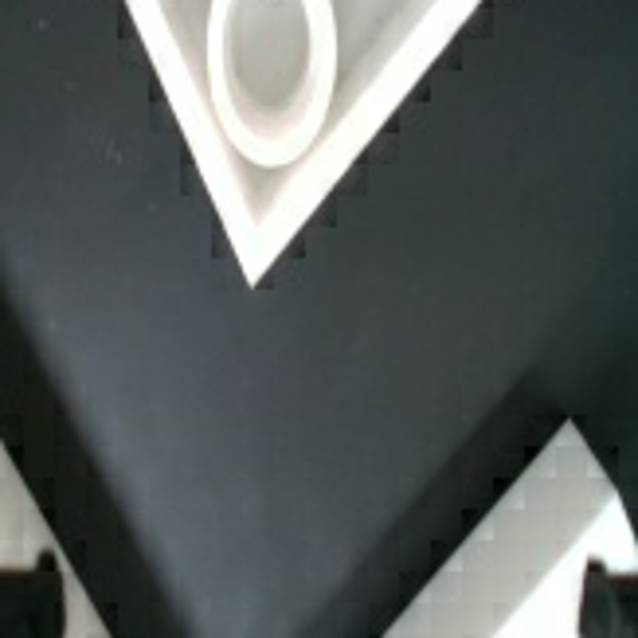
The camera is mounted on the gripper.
Q: camera to point (x=68, y=573) distance pls
Measure in cm.
A: 19.9
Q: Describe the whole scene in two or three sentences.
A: A dark, smooth surface fills most of the view, with pale angular objects at the top and in both lower corners. The one at the top has a white rim that comes to a point and a white ring inside it. Dark gripper parts show at the lower left and right edges.
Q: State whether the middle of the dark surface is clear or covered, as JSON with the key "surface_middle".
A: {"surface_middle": "clear"}
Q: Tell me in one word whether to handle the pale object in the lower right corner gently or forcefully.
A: Gently
Q: Distance, point (x=283, y=463) to the point @ (x=268, y=41), in cm?
A: 7.7
Q: what is distance of point (x=99, y=514) to the camera
Measure in cm.
A: 20.2
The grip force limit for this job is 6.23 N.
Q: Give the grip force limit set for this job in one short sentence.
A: The grip force limit is 6.23 N.
